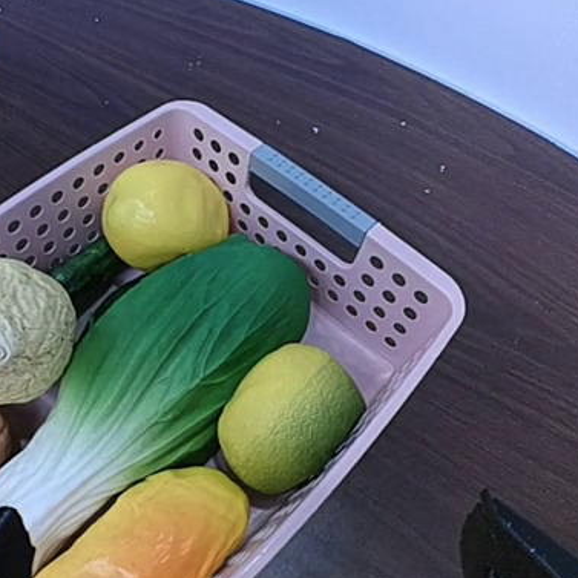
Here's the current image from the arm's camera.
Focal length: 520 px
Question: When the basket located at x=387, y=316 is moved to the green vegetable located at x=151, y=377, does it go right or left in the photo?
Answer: left

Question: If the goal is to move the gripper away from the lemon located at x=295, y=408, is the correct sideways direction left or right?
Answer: left

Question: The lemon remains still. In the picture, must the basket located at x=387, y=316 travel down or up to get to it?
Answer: down

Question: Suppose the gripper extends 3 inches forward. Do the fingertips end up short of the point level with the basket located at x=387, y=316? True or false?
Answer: true

